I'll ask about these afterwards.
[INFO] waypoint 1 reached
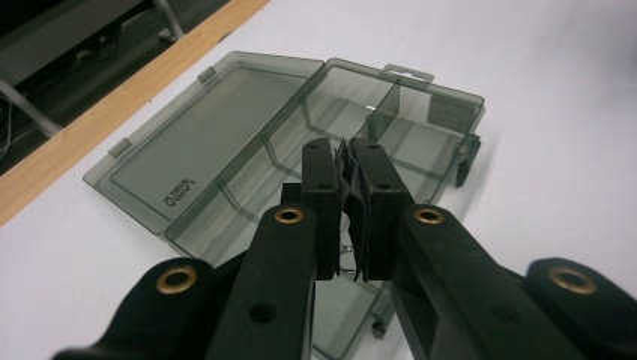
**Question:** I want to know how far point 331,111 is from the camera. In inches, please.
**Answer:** 11.8 in

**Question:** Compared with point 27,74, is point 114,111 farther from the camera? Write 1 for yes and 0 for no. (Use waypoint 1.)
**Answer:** 0

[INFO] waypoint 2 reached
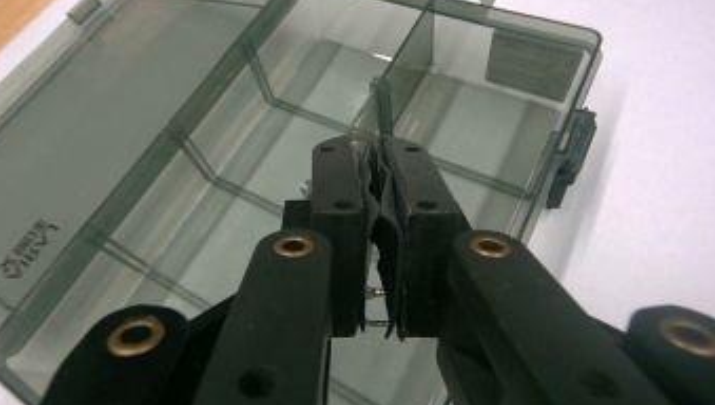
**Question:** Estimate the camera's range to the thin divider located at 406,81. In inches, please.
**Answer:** 7.5 in

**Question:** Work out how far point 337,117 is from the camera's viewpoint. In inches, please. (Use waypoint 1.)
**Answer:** 11.6 in

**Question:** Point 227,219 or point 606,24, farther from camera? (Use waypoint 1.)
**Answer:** Point 606,24

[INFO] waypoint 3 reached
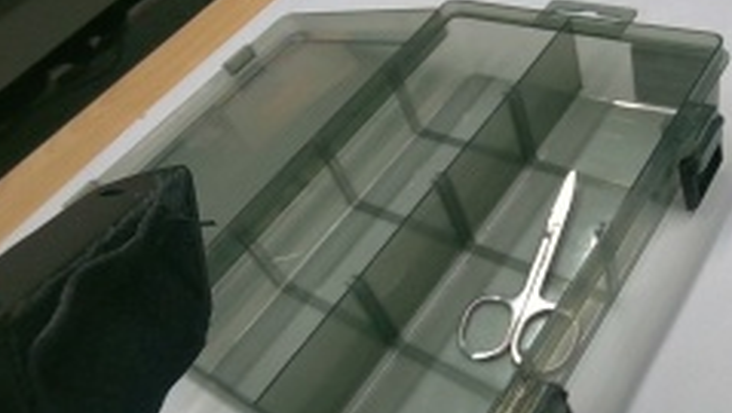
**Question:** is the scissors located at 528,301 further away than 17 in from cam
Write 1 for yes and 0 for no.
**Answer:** 0

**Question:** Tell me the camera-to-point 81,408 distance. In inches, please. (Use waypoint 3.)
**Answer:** 2.9 in

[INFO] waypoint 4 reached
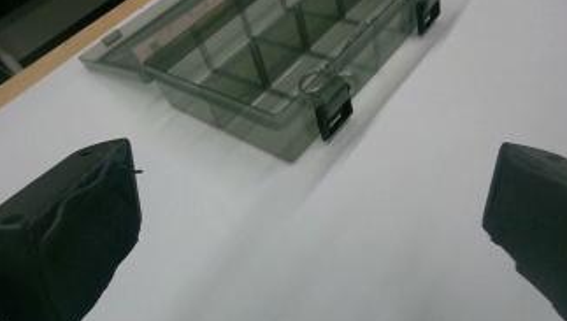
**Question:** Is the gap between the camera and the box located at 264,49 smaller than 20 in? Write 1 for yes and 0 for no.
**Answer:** 1

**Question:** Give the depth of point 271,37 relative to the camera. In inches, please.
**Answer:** 10.5 in

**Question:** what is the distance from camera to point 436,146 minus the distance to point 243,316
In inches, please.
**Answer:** 1.6 in

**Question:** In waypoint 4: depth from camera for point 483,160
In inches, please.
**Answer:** 7.9 in

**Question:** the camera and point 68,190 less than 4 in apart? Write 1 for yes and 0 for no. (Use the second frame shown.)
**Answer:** 0

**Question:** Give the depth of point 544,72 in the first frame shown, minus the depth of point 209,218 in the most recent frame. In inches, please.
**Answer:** 3.0 in

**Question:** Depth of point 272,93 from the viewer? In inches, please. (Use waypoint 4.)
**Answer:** 10.9 in

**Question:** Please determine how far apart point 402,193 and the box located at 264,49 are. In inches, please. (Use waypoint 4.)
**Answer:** 5.5 in

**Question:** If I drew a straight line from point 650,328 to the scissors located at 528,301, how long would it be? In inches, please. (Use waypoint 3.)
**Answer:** 1.7 in

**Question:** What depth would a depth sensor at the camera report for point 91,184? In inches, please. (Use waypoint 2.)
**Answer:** 8.1 in

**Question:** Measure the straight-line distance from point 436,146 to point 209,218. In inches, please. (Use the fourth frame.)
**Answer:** 5.3 in

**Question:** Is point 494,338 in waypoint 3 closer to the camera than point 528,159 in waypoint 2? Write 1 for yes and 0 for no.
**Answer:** 0

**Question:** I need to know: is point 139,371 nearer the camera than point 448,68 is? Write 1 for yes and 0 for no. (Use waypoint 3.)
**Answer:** 1

